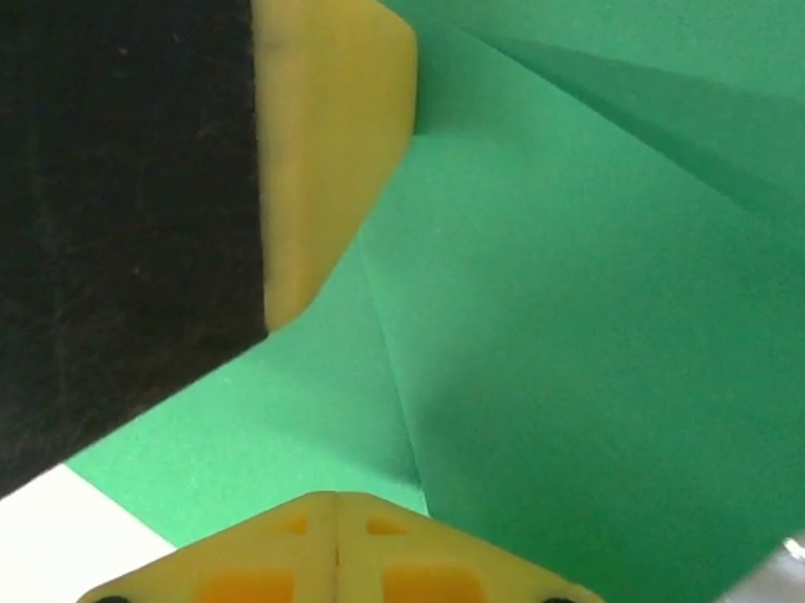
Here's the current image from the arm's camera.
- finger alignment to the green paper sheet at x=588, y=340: 1.3 inches to the right and 1.1 inches up
